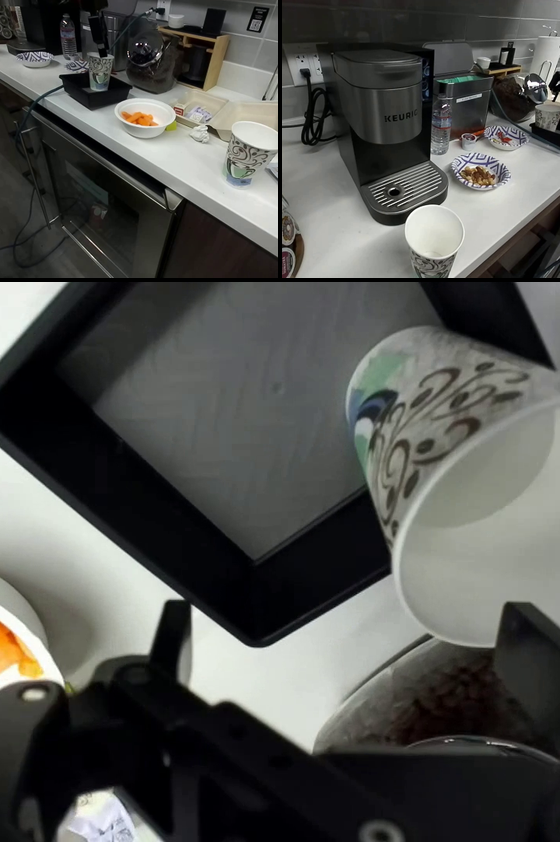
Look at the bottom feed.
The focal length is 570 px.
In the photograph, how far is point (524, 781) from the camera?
92 mm

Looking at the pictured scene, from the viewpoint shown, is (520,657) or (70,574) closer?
(520,657)

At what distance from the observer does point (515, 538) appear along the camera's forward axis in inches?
8.63

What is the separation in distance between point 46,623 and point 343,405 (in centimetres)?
20.9

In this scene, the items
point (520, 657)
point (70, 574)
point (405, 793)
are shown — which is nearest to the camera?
point (405, 793)

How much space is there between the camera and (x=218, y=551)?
294 mm

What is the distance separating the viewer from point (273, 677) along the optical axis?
0.363 m

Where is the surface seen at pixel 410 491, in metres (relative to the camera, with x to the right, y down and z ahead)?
(0.037, -0.020, 0.166)

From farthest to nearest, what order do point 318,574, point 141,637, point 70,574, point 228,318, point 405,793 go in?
point 141,637, point 70,574, point 318,574, point 228,318, point 405,793

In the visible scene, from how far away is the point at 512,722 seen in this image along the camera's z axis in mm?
249

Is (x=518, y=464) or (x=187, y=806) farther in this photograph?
(x=518, y=464)

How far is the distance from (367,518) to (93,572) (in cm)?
15.2

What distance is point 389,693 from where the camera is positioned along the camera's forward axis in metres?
0.307

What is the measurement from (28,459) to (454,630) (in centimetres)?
16.7

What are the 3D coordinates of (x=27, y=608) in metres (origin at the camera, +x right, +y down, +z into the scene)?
(-0.135, 0.025, 0.295)

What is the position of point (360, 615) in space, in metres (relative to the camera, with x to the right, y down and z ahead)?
(0.047, 0.032, 0.339)

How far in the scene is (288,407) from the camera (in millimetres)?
259

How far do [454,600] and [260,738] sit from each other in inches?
5.25

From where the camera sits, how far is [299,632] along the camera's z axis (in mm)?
343

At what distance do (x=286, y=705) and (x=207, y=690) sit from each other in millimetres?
54

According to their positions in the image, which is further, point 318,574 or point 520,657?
point 318,574

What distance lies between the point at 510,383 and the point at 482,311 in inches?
2.13

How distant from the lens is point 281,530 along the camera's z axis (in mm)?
297
